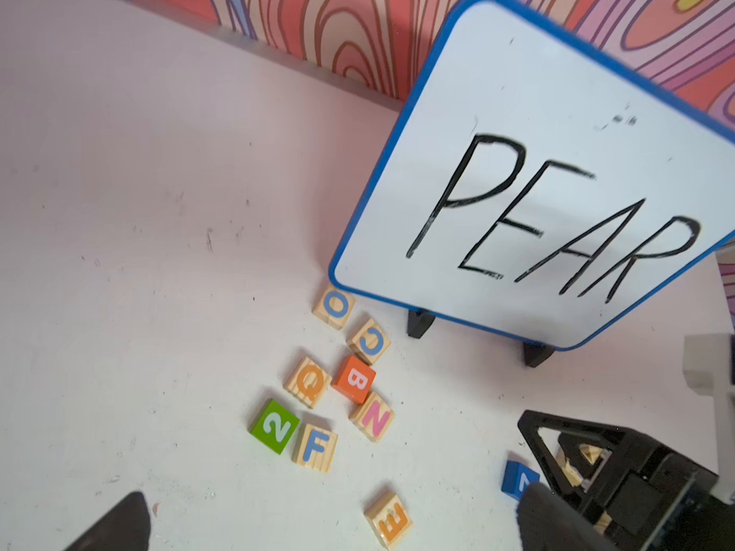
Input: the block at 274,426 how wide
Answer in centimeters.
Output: roughly 3.0 centimeters
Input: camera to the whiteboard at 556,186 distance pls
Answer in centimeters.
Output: Maybe 25.9 centimeters.
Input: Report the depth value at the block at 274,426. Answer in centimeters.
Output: The camera is 28.0 centimeters from the block at 274,426.
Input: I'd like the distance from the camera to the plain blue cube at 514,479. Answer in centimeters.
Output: About 34.8 centimeters from the camera.
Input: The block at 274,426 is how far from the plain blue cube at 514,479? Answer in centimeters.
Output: Roughly 24.6 centimeters.
